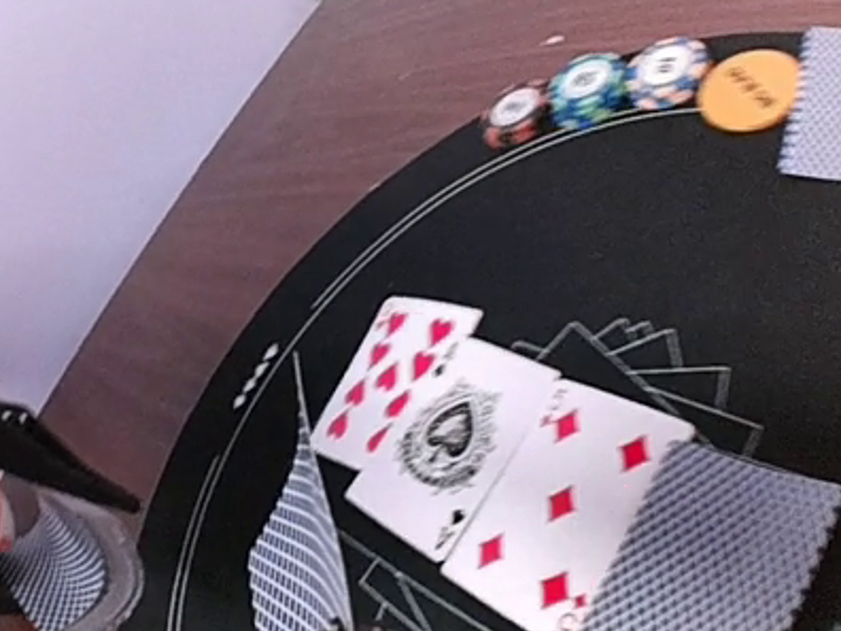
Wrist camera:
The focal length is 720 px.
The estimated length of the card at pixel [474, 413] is 8.6 centimeters.
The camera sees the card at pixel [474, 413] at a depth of 28.0 centimeters.
